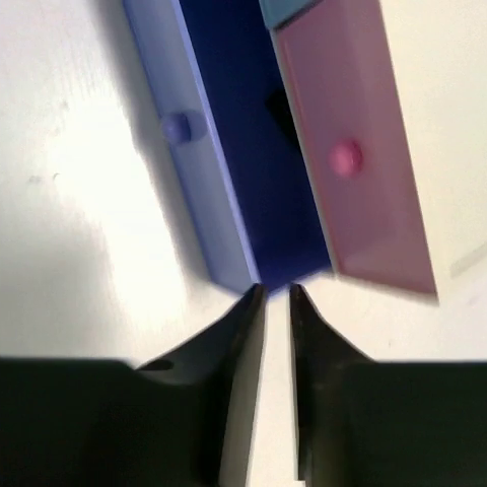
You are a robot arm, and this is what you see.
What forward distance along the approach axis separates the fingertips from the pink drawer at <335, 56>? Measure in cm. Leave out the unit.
11.0
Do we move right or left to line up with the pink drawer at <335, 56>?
right
